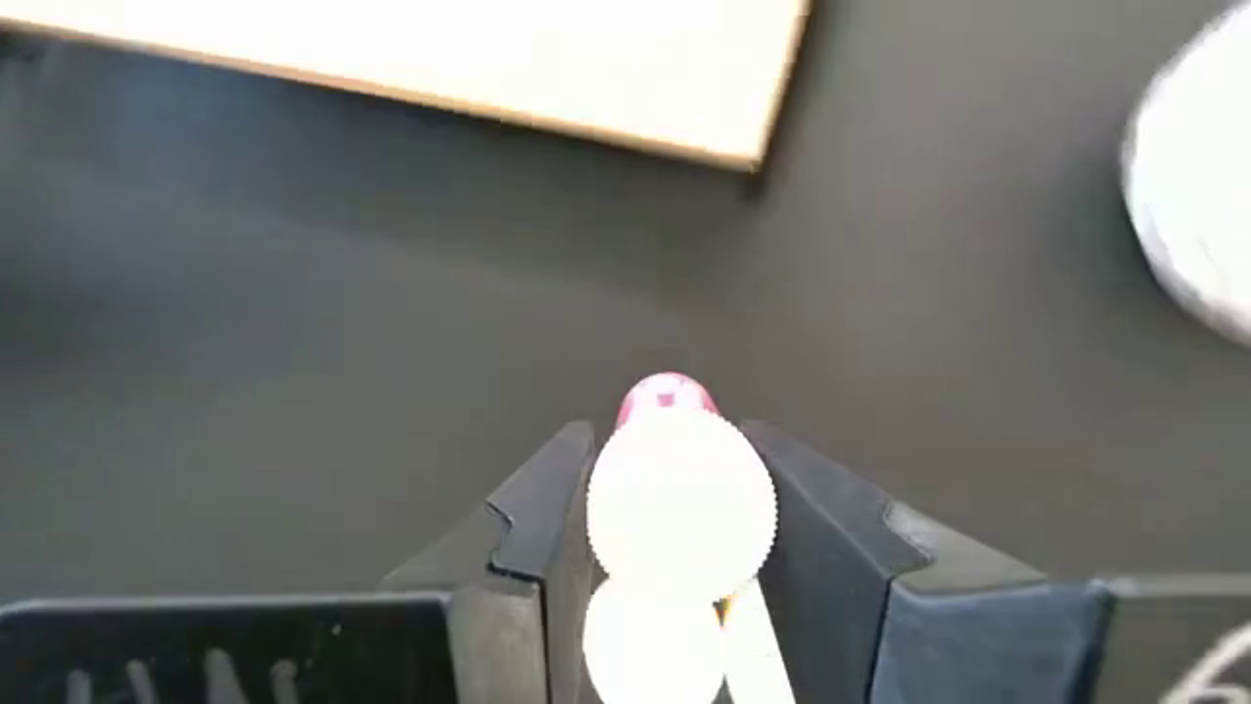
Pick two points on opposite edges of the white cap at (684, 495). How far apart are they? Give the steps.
True size ≈ 2.6 cm
Endpoints: (664, 592), (702, 410)
Size in the image = √((702 - 664)² + (592 - 410)²) = 186 px
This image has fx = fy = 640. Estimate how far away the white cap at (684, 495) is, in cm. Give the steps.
Distance from the camera = focal length × true size / size in the image = 640 × 2.6 / 186 = 8.9 cm
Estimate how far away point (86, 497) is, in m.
0.325
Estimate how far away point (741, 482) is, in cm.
8.9
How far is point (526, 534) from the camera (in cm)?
6.7
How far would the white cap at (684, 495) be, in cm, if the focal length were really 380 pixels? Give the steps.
Distance from the camera = focal length × true size / size in the image = 380 × 2.6 / 186 = 5.3 cm
